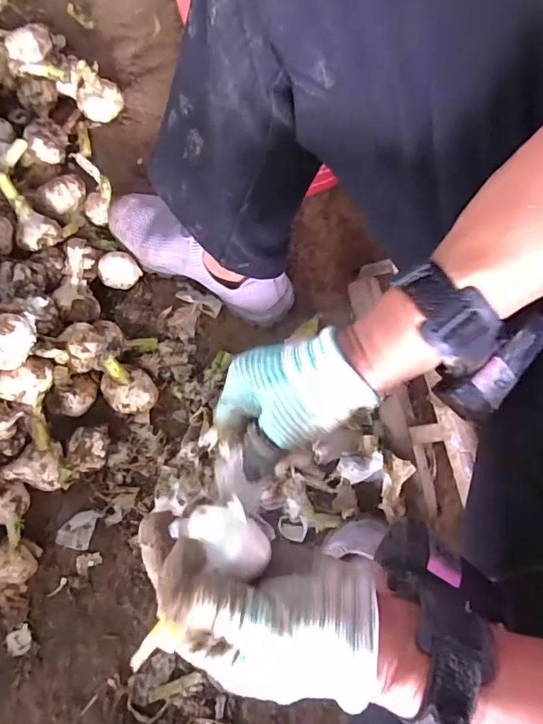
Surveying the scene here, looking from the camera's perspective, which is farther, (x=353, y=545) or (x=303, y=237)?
(x=303, y=237)

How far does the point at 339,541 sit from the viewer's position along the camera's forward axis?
517 mm

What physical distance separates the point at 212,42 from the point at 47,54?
0.430m

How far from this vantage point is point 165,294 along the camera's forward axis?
61.3 cm

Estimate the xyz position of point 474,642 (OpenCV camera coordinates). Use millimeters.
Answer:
(93, 132, 236)

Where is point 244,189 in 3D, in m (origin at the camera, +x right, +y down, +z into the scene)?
(-0.026, -0.147, 0.422)

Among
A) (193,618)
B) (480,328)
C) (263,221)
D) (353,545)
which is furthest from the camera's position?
(353,545)

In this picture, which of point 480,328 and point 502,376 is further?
point 502,376

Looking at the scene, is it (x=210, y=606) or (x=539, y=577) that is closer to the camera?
(x=210, y=606)

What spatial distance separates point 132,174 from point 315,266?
0.905 feet

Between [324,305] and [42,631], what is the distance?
1.632 feet

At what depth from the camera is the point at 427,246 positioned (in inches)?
14.08

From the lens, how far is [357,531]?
0.531 m

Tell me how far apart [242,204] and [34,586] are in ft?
1.485

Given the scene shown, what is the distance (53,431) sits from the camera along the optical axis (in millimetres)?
534

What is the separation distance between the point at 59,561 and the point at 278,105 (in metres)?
0.496

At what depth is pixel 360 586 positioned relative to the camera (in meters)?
0.247

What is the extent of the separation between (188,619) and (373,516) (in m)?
0.390

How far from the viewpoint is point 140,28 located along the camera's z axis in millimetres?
720

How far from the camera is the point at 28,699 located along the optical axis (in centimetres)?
47.8

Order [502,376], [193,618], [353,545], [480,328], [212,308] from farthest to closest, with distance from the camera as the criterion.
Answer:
[212,308] → [353,545] → [502,376] → [480,328] → [193,618]

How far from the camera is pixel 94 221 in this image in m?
0.598

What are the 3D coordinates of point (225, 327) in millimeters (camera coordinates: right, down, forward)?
(-62, -42, 609)
